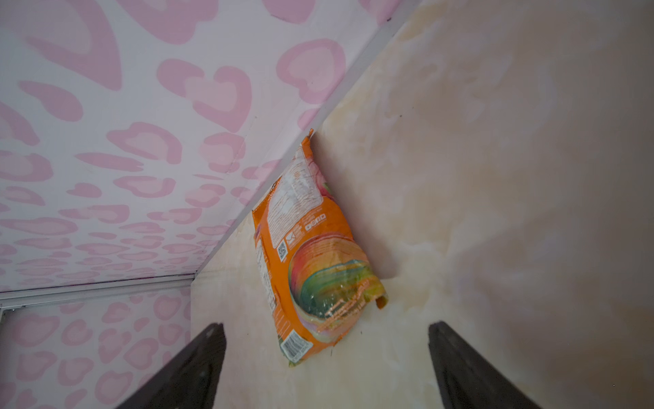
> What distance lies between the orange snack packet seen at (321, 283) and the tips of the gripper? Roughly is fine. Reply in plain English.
44 millimetres in a straight line.
